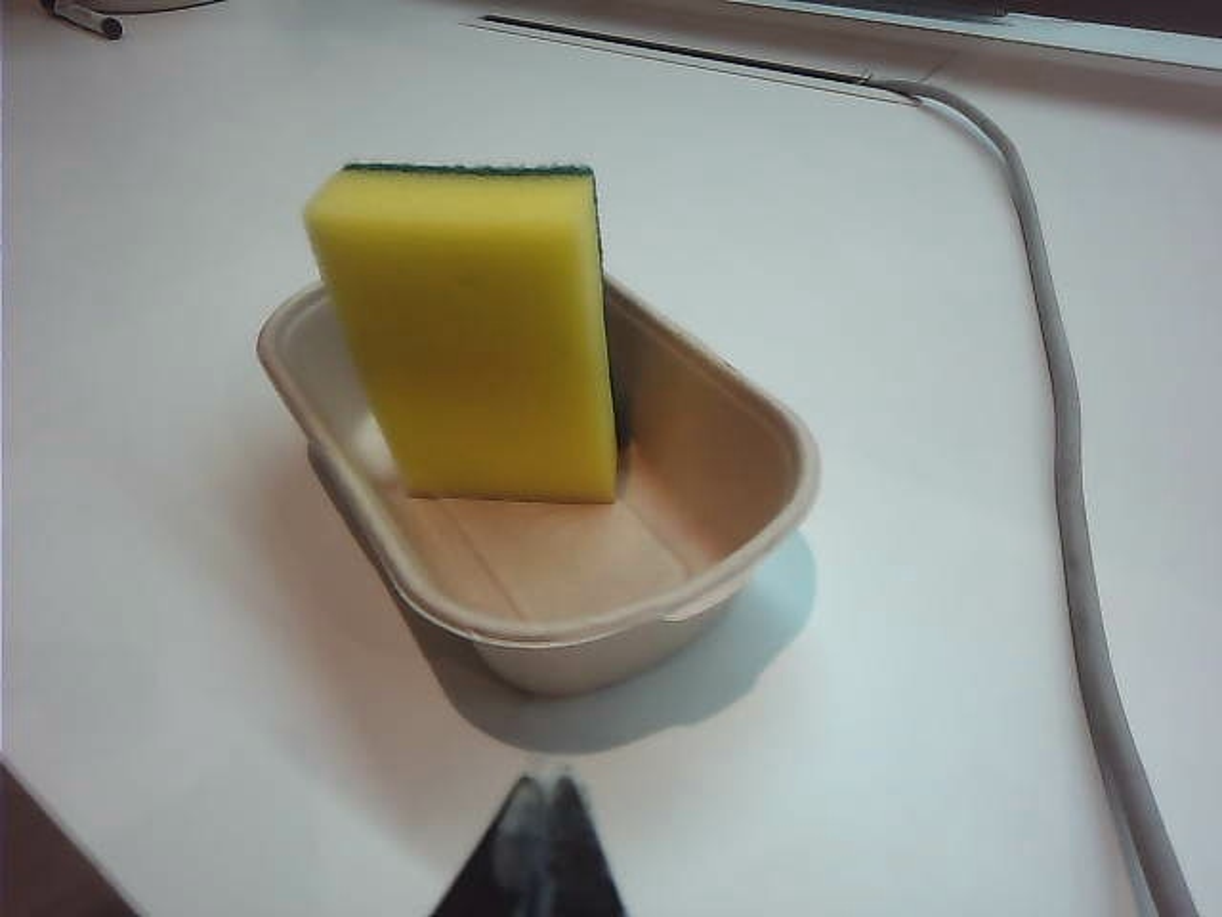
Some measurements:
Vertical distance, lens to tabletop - 19.6 centimetres
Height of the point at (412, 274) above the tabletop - 8.8 centimetres
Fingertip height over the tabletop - 10.6 centimetres
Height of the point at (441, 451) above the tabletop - 2.4 centimetres
